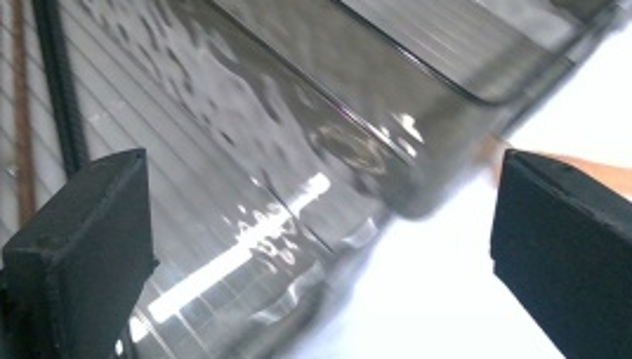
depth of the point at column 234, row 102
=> Around 0.196m.
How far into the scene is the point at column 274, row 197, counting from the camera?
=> Around 0.217m.
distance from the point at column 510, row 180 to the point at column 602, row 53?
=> Around 0.258m.
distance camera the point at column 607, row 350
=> Around 0.076m.
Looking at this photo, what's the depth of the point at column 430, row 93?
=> Around 0.166m.
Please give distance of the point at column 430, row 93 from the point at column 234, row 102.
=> Around 0.074m.
